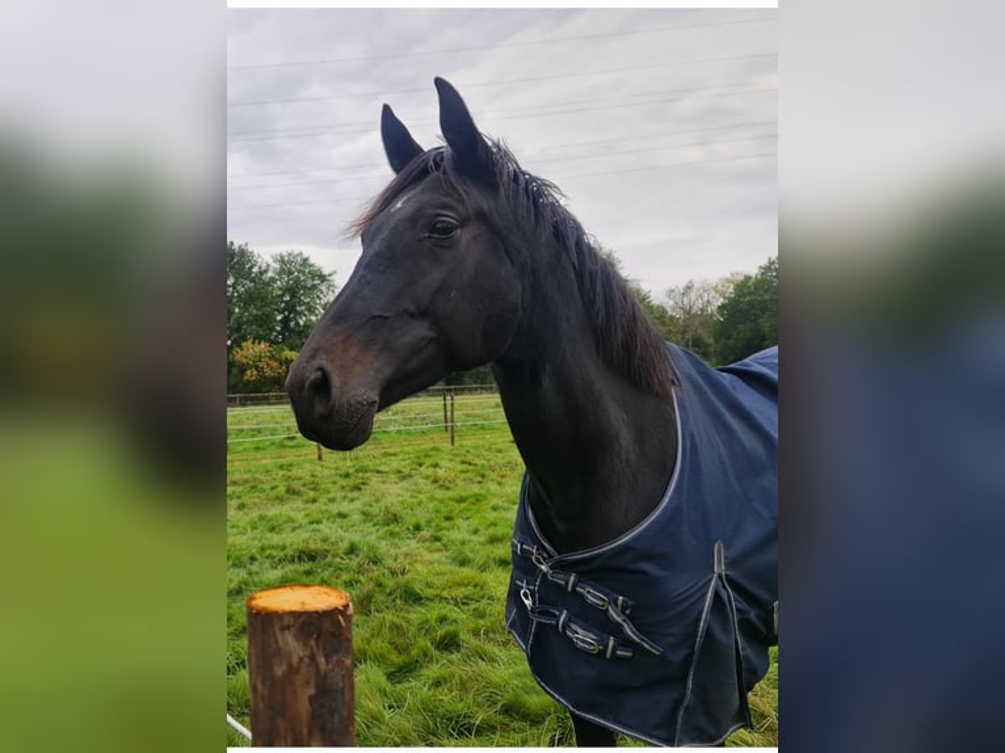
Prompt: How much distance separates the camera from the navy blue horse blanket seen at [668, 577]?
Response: 146 centimeters

